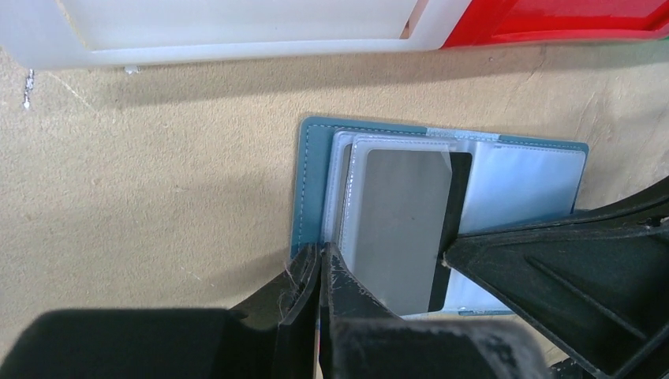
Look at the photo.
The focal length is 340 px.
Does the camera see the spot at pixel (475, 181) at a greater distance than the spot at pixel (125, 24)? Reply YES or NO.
YES

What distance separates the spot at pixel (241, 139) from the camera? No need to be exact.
13 cm

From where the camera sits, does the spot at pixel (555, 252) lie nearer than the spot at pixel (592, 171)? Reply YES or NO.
YES

